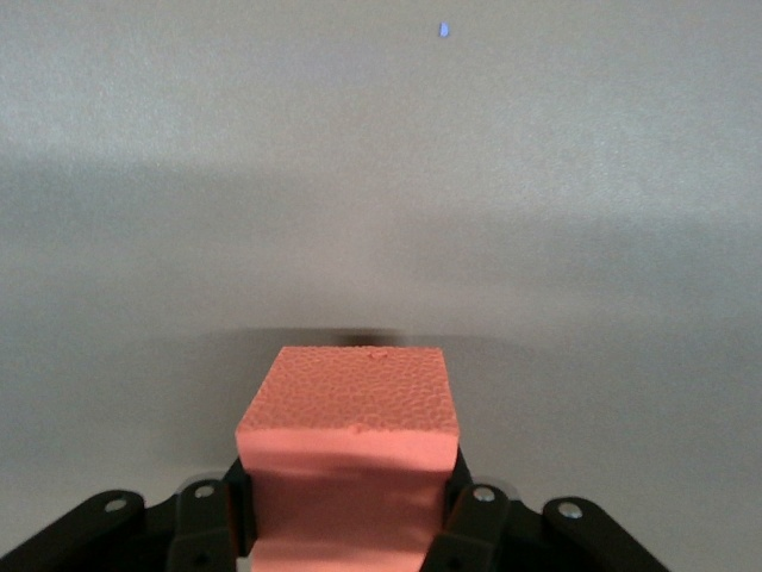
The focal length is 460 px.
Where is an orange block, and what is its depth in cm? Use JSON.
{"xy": [348, 429], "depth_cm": 11.8}
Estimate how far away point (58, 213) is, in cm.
18.9
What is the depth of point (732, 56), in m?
0.184
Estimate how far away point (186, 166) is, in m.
0.187
